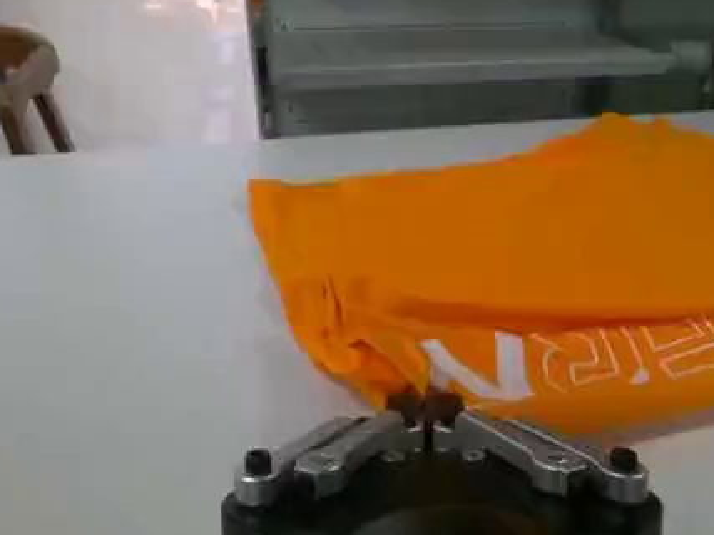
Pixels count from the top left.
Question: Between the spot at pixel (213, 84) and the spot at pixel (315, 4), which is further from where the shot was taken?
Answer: spot at pixel (213, 84)

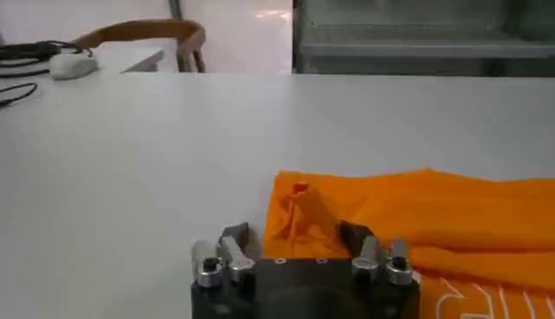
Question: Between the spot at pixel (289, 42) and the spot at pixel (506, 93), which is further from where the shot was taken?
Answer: spot at pixel (289, 42)

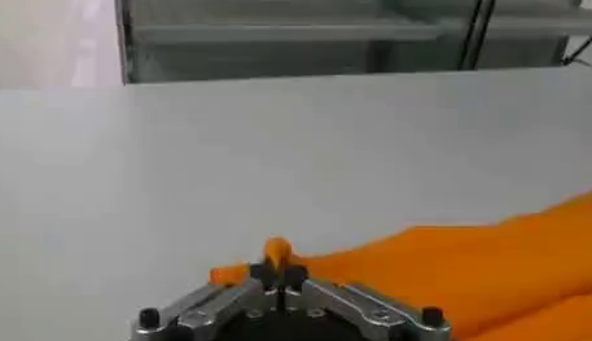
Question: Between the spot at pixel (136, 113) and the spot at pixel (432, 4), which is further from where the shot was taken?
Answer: spot at pixel (432, 4)

